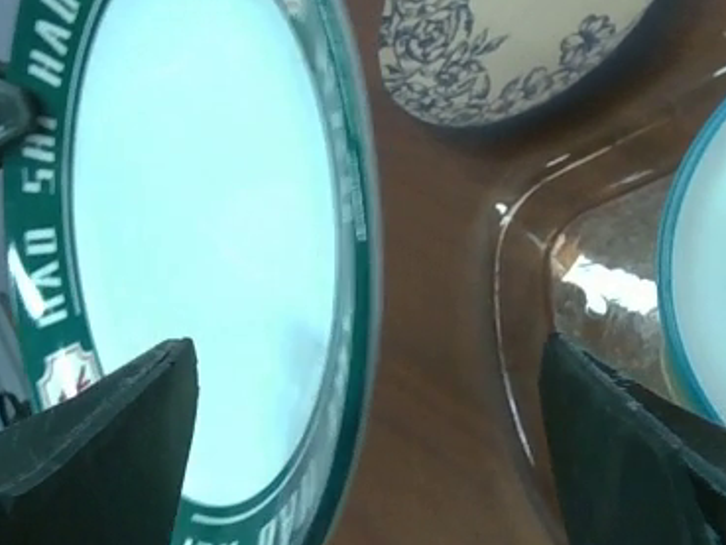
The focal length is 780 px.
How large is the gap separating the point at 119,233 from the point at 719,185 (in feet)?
0.754

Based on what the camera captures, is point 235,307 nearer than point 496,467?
Yes

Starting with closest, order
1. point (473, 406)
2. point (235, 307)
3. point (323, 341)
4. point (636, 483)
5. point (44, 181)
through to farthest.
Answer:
point (636, 483) → point (323, 341) → point (235, 307) → point (44, 181) → point (473, 406)

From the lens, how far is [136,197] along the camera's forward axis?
23.1 centimetres

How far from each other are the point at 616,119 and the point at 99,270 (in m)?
0.287

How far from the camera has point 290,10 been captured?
0.481ft

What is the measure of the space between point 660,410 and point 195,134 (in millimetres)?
138

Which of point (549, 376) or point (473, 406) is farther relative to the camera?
point (473, 406)

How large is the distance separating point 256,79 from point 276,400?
7.2cm

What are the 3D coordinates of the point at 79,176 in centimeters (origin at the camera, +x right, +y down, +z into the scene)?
(-9.4, -3.2, 25.8)

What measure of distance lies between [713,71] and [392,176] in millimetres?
209

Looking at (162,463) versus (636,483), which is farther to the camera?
(162,463)

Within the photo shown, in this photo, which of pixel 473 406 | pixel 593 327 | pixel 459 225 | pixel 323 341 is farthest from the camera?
pixel 459 225

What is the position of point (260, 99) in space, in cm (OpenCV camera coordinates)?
(-2.3, -3.9, 17.2)

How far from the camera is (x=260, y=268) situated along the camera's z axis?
0.179 metres

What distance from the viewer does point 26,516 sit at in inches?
3.02

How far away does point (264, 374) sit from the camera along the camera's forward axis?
179 mm

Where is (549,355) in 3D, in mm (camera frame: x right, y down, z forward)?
(34, 15, 139)

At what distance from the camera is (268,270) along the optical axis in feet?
0.580

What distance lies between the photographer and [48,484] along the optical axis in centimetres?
8.2

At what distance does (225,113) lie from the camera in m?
0.186

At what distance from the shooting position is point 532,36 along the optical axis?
467 millimetres

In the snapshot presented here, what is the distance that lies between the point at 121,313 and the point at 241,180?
8.7cm
